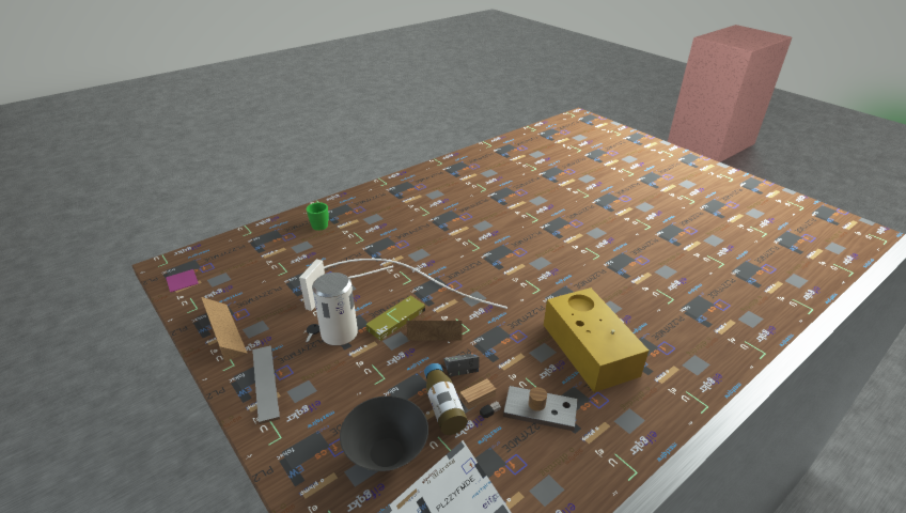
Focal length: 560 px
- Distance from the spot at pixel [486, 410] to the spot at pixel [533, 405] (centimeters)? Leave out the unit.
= 7.4
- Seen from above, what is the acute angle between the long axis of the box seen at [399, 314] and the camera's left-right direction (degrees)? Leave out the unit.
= 46
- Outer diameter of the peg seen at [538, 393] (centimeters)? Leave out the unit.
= 2.8
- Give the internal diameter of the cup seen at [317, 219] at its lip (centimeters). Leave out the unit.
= 4.2
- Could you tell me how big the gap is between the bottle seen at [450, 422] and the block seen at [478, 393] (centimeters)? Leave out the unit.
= 0.8
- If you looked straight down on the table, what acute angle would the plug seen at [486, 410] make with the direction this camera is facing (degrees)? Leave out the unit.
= 57
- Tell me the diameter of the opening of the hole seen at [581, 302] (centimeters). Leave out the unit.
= 4.7
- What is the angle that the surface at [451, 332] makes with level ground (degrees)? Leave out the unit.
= 90
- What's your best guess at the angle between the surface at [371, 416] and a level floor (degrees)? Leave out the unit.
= 54
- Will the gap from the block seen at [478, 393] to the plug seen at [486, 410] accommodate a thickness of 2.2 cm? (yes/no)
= no
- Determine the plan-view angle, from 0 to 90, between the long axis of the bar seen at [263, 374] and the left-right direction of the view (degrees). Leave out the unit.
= 71
